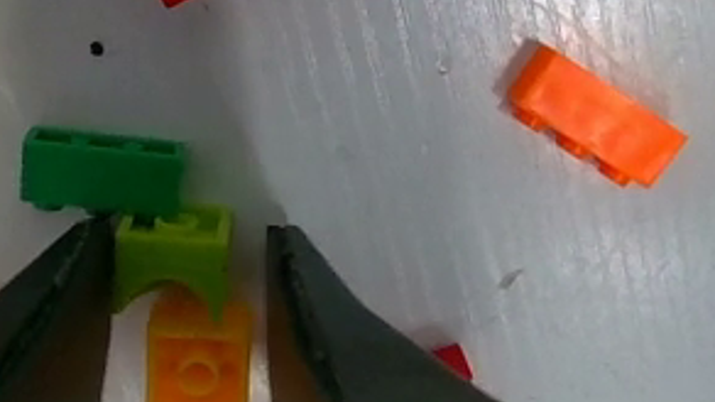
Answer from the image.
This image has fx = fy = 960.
Input: If fog creeps into the image from the top edge, which of the tiny orange plastic brick @ <197, 356> or the orange curved lego @ <596, 123> is swallowed first?
Output: the orange curved lego
Input: Using the usual image convention with the origin at the top-left corner, which has a smaller row index: the orange curved lego @ <596, 123> or the tiny orange plastic brick @ <197, 356>?
Output: the orange curved lego
Input: To stop the orange curved lego @ <596, 123> from being pushed sideways into the tiny orange plastic brick @ <197, 356>, which side of the orange curved lego @ <596, 123> should a stopper go on, left or right, as the camera sees it?
Output: left
Input: If the tiny orange plastic brick @ <197, 356> is struck on the side facing away from the orange curved lego @ <596, 123>, which way does it get knocked from the camera's view, right or left?
Output: right
